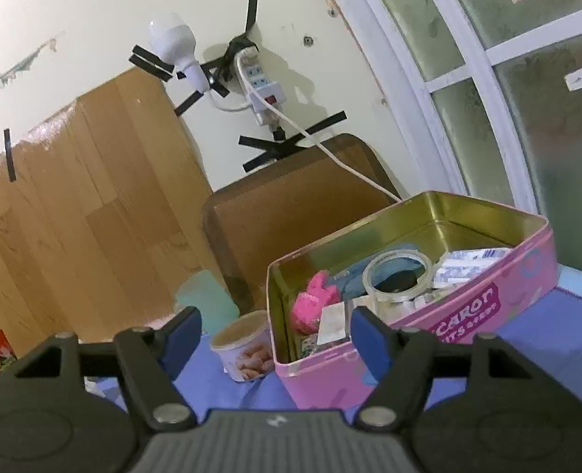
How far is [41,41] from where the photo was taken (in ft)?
1.829

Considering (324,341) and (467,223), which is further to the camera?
(467,223)

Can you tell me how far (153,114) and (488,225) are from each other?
0.617m

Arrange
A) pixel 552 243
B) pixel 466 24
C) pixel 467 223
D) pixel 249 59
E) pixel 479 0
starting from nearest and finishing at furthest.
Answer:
pixel 552 243, pixel 479 0, pixel 466 24, pixel 467 223, pixel 249 59

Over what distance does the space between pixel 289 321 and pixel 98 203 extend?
18.25 inches

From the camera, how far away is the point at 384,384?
6.7 centimetres

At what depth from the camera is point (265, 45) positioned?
2.105 feet

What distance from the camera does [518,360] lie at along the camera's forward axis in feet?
0.231

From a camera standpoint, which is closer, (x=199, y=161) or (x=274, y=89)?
(x=274, y=89)

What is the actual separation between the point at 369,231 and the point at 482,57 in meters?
0.331

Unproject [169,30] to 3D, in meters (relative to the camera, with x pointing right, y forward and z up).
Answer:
(-0.205, 0.499, 0.355)

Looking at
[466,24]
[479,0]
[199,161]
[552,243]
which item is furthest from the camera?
[199,161]

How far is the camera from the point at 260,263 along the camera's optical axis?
26.12 inches

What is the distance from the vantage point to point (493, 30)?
33.8cm

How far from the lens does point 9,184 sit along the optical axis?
1.934 feet

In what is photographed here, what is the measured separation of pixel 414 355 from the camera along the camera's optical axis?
0.261 ft

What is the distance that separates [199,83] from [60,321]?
60.6cm

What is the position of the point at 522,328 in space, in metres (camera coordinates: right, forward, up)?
(0.216, 0.264, -0.086)

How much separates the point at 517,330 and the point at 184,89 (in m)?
0.677

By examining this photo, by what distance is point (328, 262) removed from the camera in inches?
22.73

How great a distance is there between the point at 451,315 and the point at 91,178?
2.201 feet

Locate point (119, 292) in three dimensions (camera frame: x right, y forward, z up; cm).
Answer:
(-36.2, 66.9, -12.1)

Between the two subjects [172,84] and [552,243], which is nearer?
[552,243]
